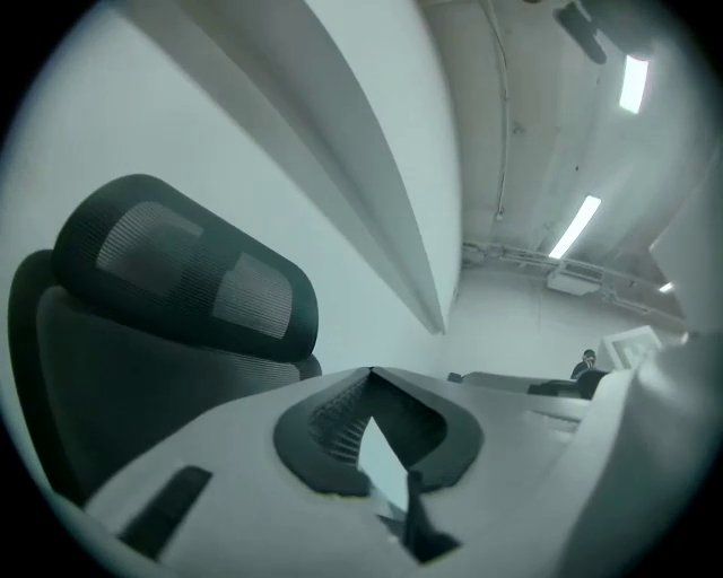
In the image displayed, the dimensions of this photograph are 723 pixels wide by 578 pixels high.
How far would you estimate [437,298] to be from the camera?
1.25 meters

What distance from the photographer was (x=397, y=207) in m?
0.52

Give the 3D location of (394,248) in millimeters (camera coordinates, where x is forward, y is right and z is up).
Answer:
(802, 148, 186)

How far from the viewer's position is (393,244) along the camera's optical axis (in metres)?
0.77

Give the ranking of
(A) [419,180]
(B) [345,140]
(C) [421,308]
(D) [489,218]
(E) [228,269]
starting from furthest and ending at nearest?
1. (D) [489,218]
2. (C) [421,308]
3. (A) [419,180]
4. (B) [345,140]
5. (E) [228,269]

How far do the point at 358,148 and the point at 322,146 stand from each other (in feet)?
0.31

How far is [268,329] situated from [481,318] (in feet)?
11.94

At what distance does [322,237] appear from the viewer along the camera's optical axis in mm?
440

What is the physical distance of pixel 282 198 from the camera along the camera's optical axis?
31.8 centimetres

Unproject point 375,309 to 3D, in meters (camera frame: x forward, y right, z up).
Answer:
(0.780, 0.053, -0.104)

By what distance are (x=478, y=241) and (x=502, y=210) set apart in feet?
2.94

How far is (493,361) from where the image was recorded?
2496 mm

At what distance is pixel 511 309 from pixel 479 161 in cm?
269.4

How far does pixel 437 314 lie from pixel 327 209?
1.64 metres

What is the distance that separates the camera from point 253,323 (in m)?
0.23

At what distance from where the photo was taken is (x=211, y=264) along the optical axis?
0.603 feet

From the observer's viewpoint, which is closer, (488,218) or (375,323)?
(375,323)

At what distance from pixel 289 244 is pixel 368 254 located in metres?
0.35

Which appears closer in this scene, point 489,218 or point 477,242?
point 489,218

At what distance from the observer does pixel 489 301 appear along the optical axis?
294.0 cm

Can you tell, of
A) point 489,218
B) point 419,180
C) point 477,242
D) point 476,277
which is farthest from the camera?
point 476,277

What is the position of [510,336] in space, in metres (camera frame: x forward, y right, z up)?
(2.514, 2.685, -0.916)

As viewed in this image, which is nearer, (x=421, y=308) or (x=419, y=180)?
(x=419, y=180)
